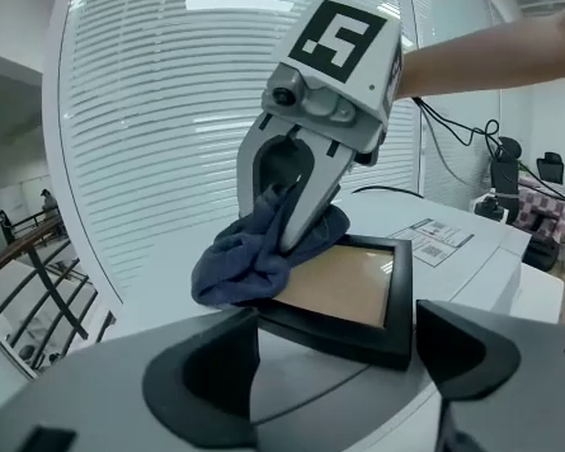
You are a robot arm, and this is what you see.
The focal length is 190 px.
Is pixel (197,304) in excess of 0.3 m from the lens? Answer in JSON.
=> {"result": false}
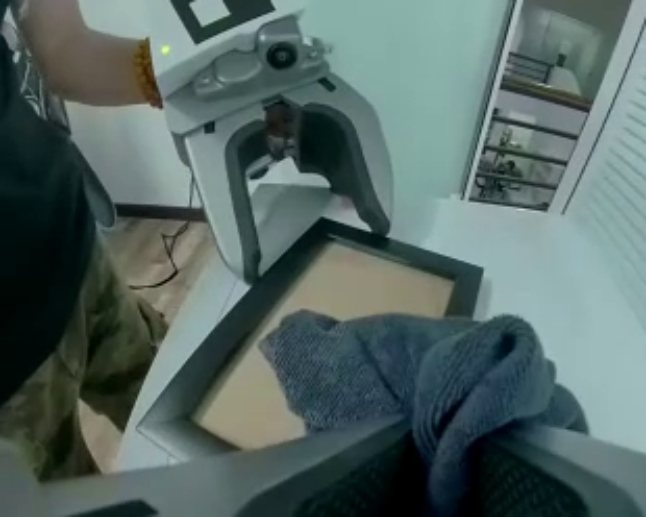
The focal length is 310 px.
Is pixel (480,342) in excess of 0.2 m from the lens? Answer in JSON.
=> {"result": false}
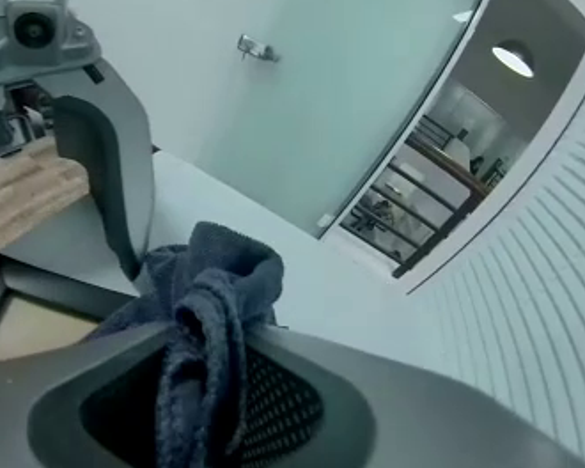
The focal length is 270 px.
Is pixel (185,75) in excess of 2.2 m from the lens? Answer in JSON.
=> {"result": false}
